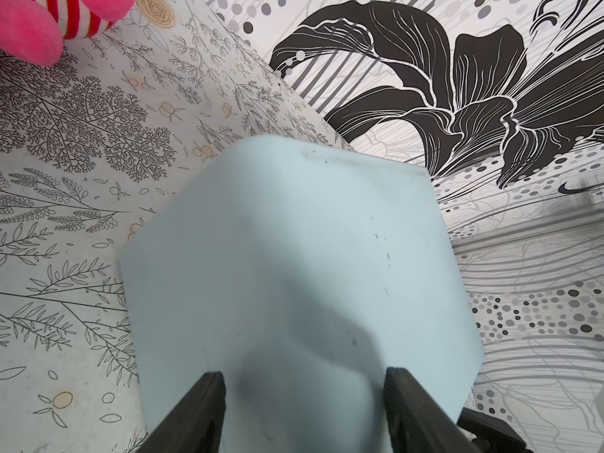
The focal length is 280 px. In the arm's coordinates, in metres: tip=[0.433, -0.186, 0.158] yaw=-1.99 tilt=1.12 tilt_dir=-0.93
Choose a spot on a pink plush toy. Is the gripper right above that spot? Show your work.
Pink plush toy: pixel (25, 14)
Where the gripper would land: (300, 381)
Offset right in the picture ≈ -0.113 m
Offset up in the picture ≈ 0.155 m
Picture right, in the arm's axes = (cos(yaw), sin(yaw)) = (cos(-1.99), sin(-1.99)) = (-0.407, -0.913)
Picture up, in the arm's axes = (-sin(yaw), cos(yaw)) = (0.913, -0.407)
Move = offset right × picture right + offset up × picture up = -0.113 × (-0.407, -0.913) + 0.155 × (0.913, -0.407) = (0.188, 0.040) m
New position = tip + move = (0.433, -0.186) + (0.188, 0.040) = (0.621, -0.146) m
Distance to move = √(0.188² + 0.040²) = 0.192 m
Lined up (within 0.02 m)? 0.192 ≥ 0.02, so no
